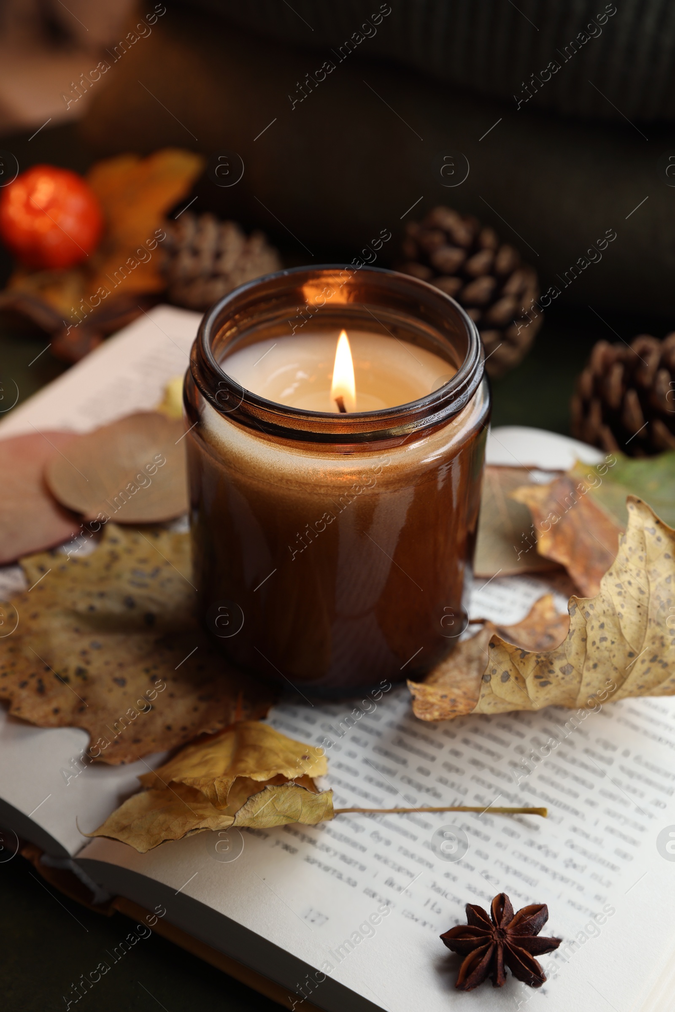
1. how long the dried leaf with stem at [237, 789] in real life
(Unit: millimetres) Format: JSON
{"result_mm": 104}
2. What width must the gripper clear to close on the burning candle in amber glass jar, in millimetres? Format: JSON
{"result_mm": 68}
3. What is the longest measurement of the burning candle in amber glass jar, in millimetres? Format: JSON
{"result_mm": 100}
